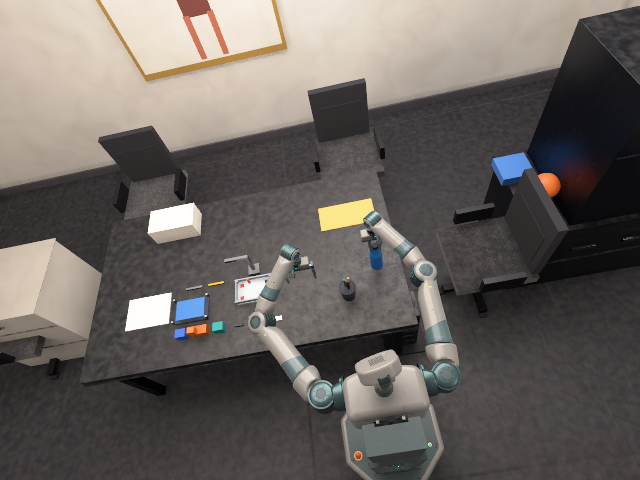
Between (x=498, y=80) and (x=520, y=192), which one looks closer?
(x=520, y=192)

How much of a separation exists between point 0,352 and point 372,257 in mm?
2432

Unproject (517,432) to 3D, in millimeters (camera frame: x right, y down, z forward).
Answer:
(1188, 1158, 2350)

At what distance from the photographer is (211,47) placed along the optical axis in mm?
3205

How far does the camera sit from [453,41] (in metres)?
3.458

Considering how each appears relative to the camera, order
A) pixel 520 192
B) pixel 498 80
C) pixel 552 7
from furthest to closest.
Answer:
pixel 498 80
pixel 552 7
pixel 520 192

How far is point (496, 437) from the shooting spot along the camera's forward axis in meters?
2.354

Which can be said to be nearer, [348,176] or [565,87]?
[565,87]

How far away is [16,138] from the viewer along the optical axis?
12.263 feet

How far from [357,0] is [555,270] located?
2.496 m

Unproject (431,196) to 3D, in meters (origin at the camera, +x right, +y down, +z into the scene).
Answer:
(0.958, -0.374, 3.358)

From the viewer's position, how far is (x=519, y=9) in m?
3.290

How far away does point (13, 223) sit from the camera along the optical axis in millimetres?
4032

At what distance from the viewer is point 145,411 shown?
109.55 inches

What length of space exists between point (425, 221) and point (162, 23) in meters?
2.585

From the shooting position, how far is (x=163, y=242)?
2.611 metres

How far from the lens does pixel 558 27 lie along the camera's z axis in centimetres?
347.0

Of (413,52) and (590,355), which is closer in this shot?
(590,355)

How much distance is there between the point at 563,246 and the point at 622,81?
1.055m

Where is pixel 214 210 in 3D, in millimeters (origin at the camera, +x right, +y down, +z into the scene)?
(-727, -203, 2693)

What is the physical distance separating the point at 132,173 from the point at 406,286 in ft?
7.896

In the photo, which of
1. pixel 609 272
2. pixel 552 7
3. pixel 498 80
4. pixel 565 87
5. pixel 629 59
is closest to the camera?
pixel 629 59

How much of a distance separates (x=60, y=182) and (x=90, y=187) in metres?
0.398
